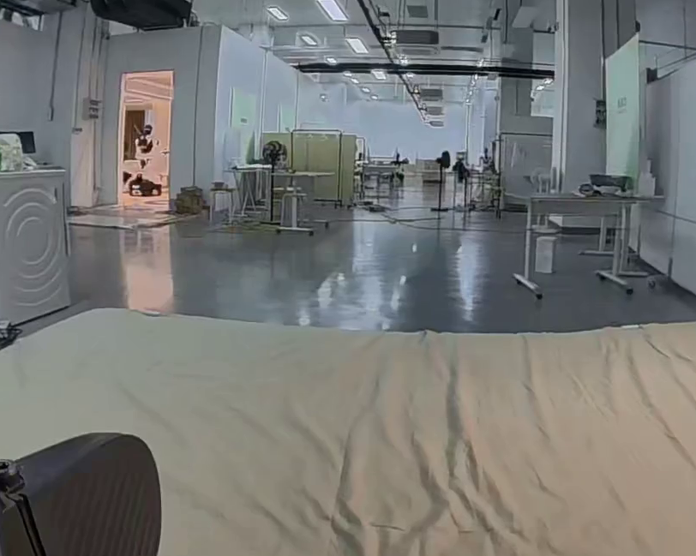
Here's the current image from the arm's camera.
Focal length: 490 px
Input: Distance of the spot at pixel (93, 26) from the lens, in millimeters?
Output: 6495
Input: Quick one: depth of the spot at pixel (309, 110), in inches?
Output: 288.6
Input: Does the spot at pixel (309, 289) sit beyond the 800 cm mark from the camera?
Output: no
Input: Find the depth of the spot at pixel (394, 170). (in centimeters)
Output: 699.3
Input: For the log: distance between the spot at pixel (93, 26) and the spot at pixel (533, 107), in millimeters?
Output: 7107
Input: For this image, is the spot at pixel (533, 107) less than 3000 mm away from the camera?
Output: no
